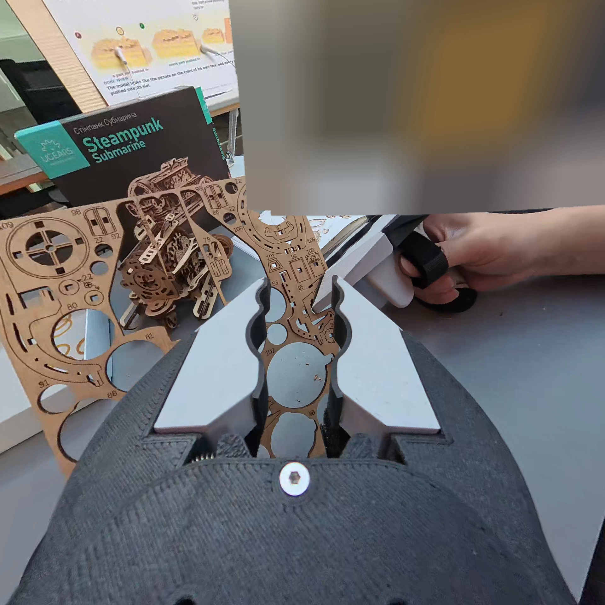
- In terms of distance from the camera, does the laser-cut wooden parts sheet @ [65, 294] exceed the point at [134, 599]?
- Yes
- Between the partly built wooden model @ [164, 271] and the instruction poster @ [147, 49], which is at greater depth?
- The instruction poster
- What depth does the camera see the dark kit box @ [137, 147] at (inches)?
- 11.8 in
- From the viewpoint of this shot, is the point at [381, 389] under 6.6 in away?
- Yes
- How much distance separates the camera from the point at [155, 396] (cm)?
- 7.1 cm
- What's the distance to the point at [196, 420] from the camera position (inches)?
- 2.6 in
